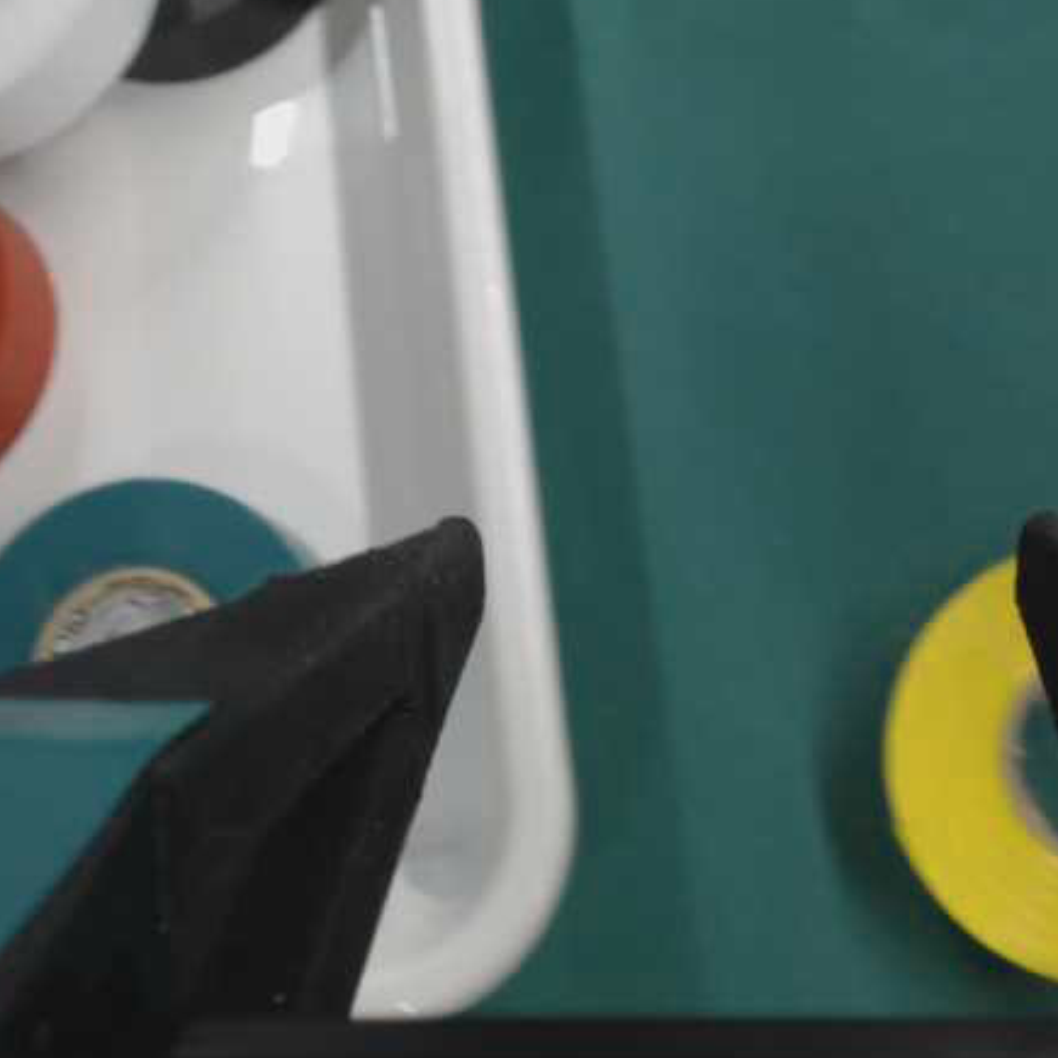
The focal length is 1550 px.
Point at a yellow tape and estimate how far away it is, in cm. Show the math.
Location: (959, 772)
Edges: (933, 616), (1027, 971)
Apparent span = √((1027 - 933)² + (971 - 616)²) = 367 px
True span ≈ 5.9 cm
Depth = focal length × true span / apparent span = 1550 × 5.9 / 367 = 24.9 cm
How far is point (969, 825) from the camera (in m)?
0.255
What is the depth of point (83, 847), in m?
0.075
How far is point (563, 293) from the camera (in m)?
0.307
